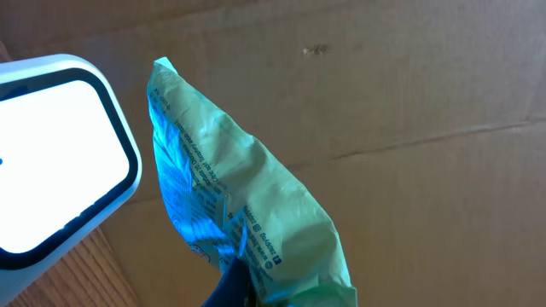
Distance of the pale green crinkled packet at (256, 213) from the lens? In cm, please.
7.5 cm.
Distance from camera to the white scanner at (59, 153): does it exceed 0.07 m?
yes
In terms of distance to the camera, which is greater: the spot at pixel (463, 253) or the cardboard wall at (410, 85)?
Farther: the spot at pixel (463, 253)
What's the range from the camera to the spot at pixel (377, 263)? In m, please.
Approximately 0.295 m.
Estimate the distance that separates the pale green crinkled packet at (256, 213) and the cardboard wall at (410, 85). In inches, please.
Estimated: 8.3 in.
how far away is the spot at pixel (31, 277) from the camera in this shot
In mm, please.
Depth: 118 mm.
